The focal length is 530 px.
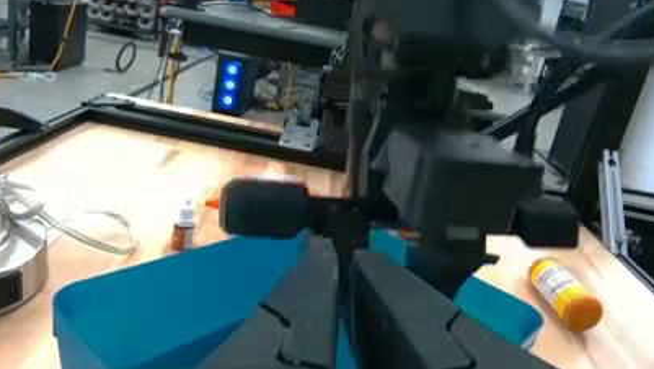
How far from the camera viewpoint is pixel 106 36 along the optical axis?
15.410ft

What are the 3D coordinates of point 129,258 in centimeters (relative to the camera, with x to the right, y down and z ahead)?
(-19.2, 7.2, 50.4)

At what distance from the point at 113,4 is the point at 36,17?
2.665 feet

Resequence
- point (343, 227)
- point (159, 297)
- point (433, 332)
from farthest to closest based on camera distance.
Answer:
point (159, 297) > point (343, 227) > point (433, 332)

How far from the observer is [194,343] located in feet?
1.148

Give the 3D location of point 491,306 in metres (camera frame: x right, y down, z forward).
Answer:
(0.118, 0.087, 0.388)

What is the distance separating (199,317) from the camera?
35.5 cm

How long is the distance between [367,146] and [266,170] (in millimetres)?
553

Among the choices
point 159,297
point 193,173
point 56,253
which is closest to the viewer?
point 159,297

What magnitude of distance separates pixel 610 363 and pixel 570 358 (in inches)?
1.74

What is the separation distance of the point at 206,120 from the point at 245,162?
0.583 ft

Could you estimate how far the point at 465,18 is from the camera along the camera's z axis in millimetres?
204

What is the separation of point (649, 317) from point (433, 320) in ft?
2.145

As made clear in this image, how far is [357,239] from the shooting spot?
270 millimetres

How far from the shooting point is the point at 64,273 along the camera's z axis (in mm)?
447

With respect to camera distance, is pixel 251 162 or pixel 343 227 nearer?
pixel 343 227

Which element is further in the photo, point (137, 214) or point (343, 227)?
point (137, 214)

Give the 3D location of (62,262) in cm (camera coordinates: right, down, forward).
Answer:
(-23.8, 6.9, 46.2)

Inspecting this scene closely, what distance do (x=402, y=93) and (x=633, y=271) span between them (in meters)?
0.618

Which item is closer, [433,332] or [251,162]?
[433,332]

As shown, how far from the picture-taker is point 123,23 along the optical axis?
454.1cm

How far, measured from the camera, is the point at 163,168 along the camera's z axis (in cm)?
71.7

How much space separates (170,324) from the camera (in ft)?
1.118
